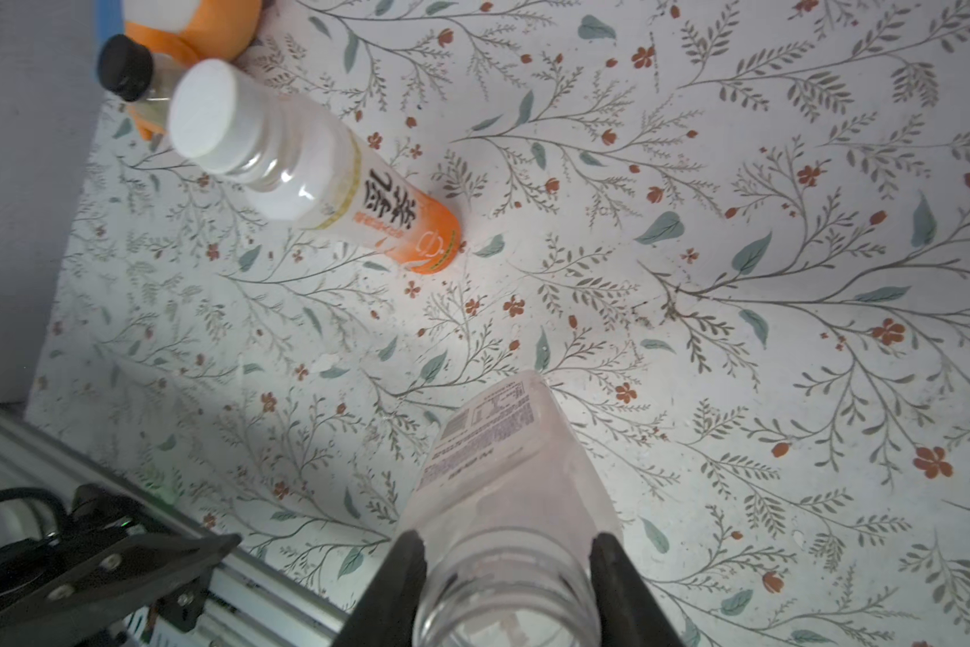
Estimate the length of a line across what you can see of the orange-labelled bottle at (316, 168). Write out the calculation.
Physical size ≈ 5.3 cm
Edges: (279, 219), (347, 128)
Apparent size = √((347 - 279)² + (219 - 128)²) = 114 px
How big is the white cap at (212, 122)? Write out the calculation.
Physical size ≈ 3.7 cm
Edges: (191, 159), (243, 73)
Apparent size = √((243 - 191)² + (159 - 73)²) = 100 px
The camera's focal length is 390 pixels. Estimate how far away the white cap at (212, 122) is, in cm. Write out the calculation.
Depth = focal length × physical size / apparent size = 390 × 3.7 / 100 = 14.4 cm
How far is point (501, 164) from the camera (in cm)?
32.0
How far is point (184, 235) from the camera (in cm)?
41.5
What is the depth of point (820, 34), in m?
0.261
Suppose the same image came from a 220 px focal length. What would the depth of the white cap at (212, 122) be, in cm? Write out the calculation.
Depth = focal length × physical size / apparent size = 220 × 3.7 / 100 = 8.1 cm
